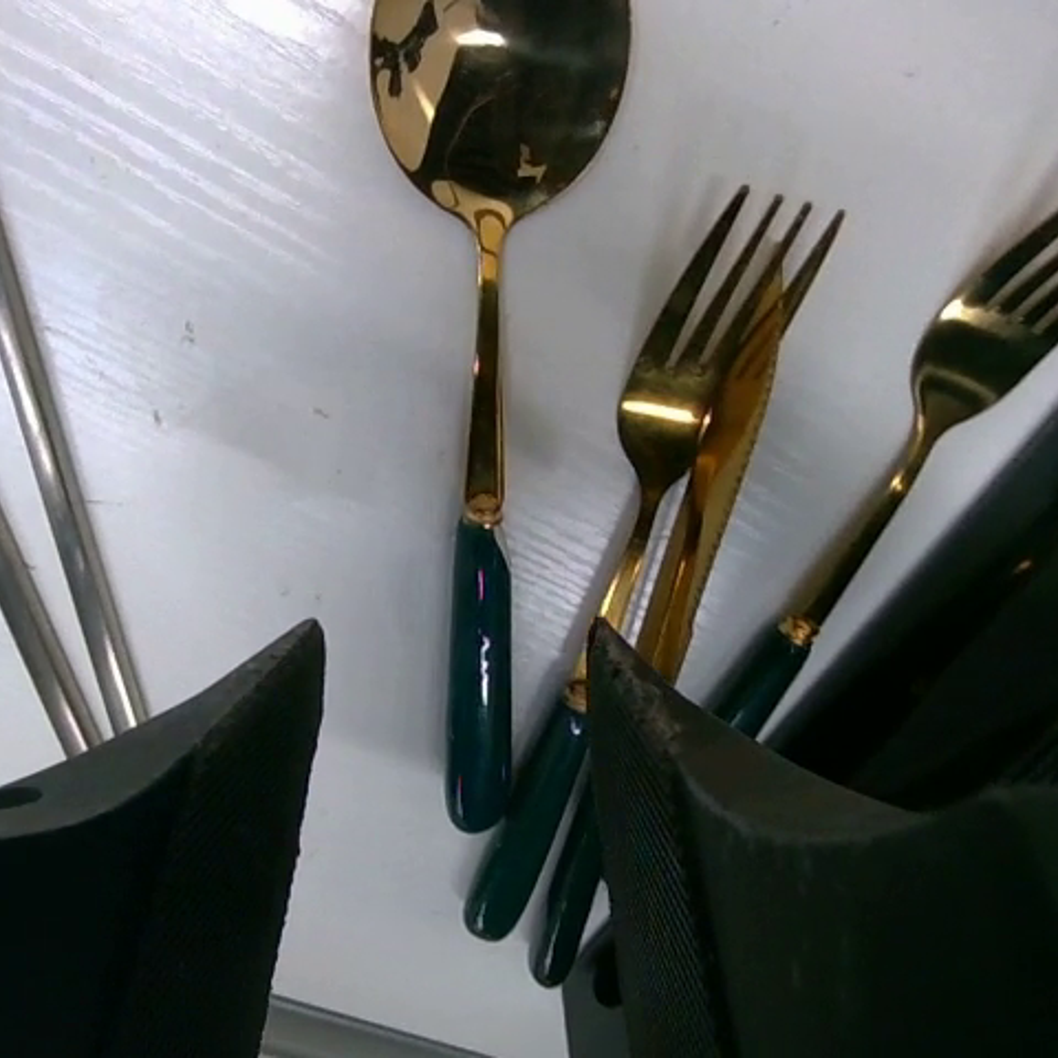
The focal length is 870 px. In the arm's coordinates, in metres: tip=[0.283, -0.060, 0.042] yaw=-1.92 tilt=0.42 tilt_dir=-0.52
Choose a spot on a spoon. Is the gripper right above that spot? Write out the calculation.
Spoon: at (486, 441)
Going straight down, the gripper lands at: (444, 548)
Gap right in the picture ≈ 0.009 m
Gap up in the picture ≈ 0.023 m
Picture right, in the arm's axes = (cos(yaw), sin(yaw)) = (cos(-1.92), sin(-1.92)) = (-0.342, -0.940)
Picture up, in the arm's axes = (-sin(yaw), cos(yaw)) = (0.940, -0.342)
Move = gap right × picture right + gap up × picture up = 0.009 × (-0.342, -0.940) + 0.023 × (0.940, -0.342) = (0.019, -0.016) m
Goal = tip + move = (0.283, -0.060) + (0.019, -0.016) = (0.302, -0.076) m
Length of the move = √(0.019² + (-0.016)²) = 0.025 m
Lined up (within 0.02 m)? 0.025 ≥ 0.02, so no
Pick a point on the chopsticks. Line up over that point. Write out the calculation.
Chopsticks: at (25, 375)
Going straight down, the gripper lands at: (444, 548)
Gap right in the picture ≈ -0.076 m
Gap up in the picture ≈ 0.037 m
Picture right, in the arm's axes = (cos(yaw), sin(yaw)) = (cos(-1.92), sin(-1.92)) = (-0.342, -0.940)
Picture up, in the arm's axes = (-sin(yaw), cos(yaw)) = (0.940, -0.342)
Move = gap right × picture right + gap up × picture up = -0.076 × (-0.342, -0.940) + 0.037 × (0.940, -0.342) = (0.061, 0.059) m
Goal = tip + move = (0.283, -0.060) + (0.061, 0.059) = (0.344, -0.001) m
Length of the move = √(0.061² + 0.059²) = 0.085 m
Lined up before the move (within 0.02 m)? 0.085 ≥ 0.02, so no
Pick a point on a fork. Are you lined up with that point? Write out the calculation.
Fork: at (666, 422)
Going straight down, the gripper lands at: (444, 548)
Gap right in the picture ≈ 0.043 m
Gap up in the picture ≈ 0.027 m
Picture right, in the arm's axes = (cos(yaw), sin(yaw)) = (cos(-1.92), sin(-1.92)) = (-0.342, -0.940)
Picture up, in the arm's axes = (-sin(yaw), cos(yaw)) = (0.940, -0.342)
Move = gap right × picture right + gap up × picture up = 0.043 × (-0.342, -0.940) + 0.027 × (0.940, -0.342) = (0.011, -0.050) m
Goal = tip + move = (0.283, -0.060) + (0.011, -0.050) = (0.294, -0.110) m
Length of the move = √(0.011² + (-0.050)²) = 0.051 m
Lined up (within 0.02 m)? 0.051 ≥ 0.02, so no
